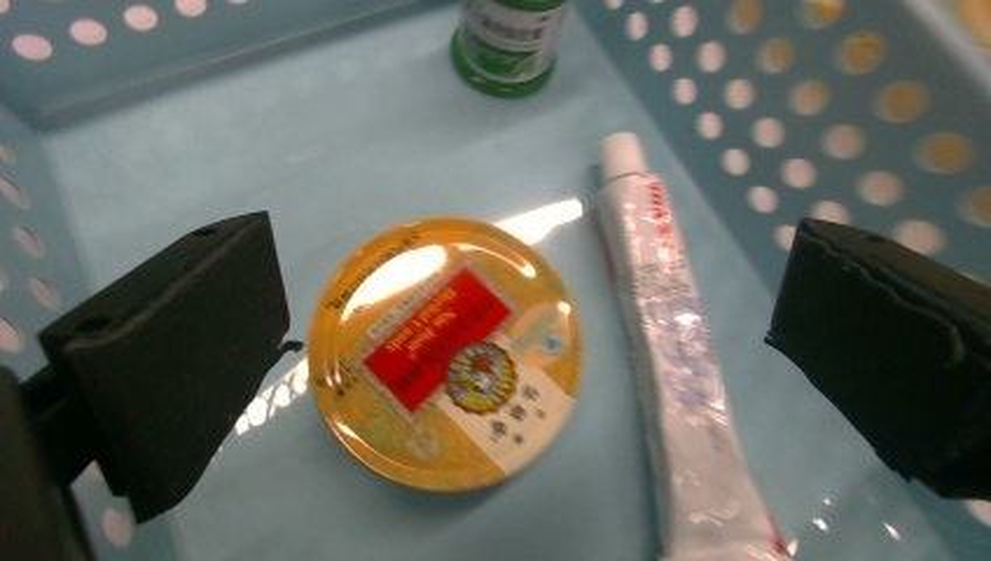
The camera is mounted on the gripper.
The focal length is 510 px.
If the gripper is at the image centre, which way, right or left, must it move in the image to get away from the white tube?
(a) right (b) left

(b)

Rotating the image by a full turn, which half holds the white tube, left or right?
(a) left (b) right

(b)

